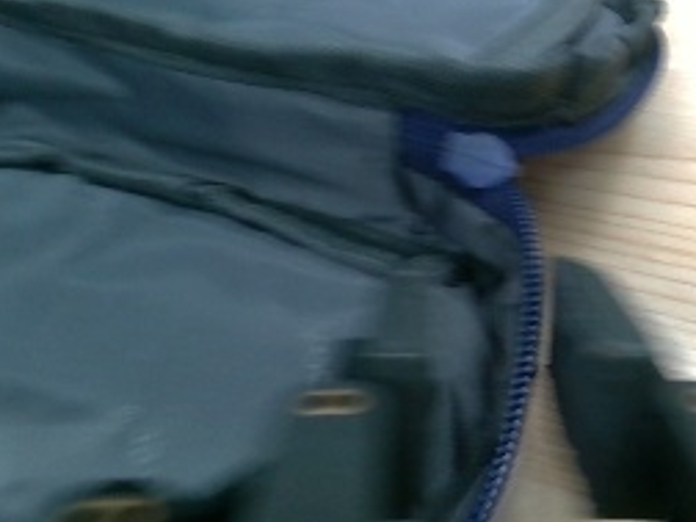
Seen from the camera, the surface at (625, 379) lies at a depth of 6.8 centimeters.
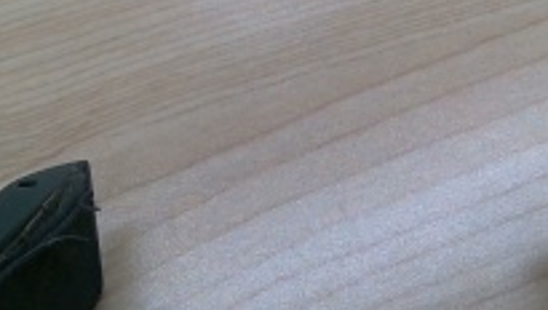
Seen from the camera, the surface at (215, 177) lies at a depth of 10.9 centimeters.
